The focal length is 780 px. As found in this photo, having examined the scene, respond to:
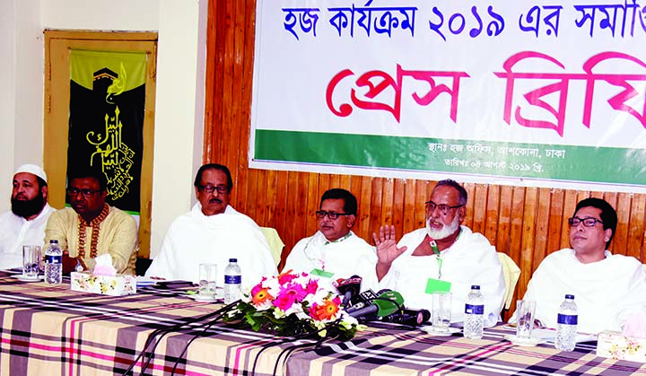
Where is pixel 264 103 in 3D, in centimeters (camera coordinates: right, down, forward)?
(-43, -62, 571)

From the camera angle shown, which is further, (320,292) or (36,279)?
(36,279)

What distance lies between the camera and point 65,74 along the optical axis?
20.6 ft

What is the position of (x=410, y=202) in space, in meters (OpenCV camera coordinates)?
(0.59, 0.10, 5.27)

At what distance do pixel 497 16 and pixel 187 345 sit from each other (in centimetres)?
316

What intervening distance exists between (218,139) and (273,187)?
0.58m

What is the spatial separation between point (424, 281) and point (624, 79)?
1.76 metres

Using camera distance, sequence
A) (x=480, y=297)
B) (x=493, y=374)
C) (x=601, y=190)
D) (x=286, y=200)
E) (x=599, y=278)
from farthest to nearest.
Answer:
(x=286, y=200) > (x=601, y=190) > (x=599, y=278) > (x=480, y=297) > (x=493, y=374)

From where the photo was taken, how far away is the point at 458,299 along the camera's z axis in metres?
3.98

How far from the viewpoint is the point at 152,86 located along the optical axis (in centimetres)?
598

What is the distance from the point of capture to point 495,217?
16.5 feet

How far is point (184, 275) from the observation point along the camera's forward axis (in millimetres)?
5023

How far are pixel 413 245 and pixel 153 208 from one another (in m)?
2.27

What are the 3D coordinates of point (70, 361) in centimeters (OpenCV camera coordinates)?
(-100, 68, 308)

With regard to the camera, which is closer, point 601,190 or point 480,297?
point 480,297

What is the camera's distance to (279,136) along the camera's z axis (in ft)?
18.6

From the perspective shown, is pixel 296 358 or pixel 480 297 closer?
pixel 296 358

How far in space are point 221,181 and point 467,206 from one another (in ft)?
5.31

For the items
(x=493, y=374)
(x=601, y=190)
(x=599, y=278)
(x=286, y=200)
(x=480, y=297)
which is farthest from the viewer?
(x=286, y=200)

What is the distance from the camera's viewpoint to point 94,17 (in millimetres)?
6168

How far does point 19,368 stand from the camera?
315 cm

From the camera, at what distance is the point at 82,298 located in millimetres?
3521

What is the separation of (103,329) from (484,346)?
1444 millimetres
